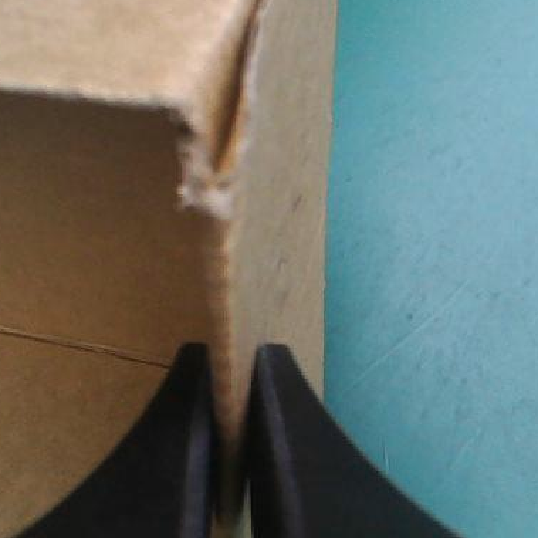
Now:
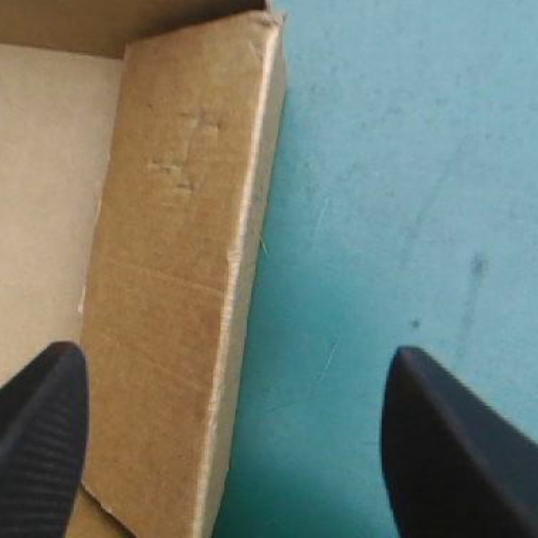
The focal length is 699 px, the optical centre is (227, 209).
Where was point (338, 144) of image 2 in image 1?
[510, 367]
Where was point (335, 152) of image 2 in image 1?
[504, 376]
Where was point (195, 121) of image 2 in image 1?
moved
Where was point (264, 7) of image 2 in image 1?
moved
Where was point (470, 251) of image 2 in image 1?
out of view
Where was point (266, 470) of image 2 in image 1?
out of view
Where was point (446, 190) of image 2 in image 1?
out of view
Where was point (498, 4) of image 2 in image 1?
out of view
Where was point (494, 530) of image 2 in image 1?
on the gripper
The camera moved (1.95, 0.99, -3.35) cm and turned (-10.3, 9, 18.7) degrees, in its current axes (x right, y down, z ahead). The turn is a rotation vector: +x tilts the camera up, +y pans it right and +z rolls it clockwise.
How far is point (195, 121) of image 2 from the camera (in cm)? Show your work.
Match in image 1: it moved, so can't triangulate
Estimated depth: about 24.4 cm
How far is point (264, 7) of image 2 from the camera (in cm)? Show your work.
Match in image 1: it moved, so can't triangulate
Estimated depth: about 23.5 cm
